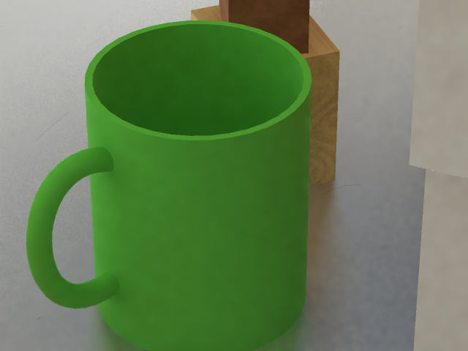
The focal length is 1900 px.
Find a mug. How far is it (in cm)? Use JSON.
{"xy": [189, 200], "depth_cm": 71.2}
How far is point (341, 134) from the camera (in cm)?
89.0
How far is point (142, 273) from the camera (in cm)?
73.9
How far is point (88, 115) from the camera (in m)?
0.729
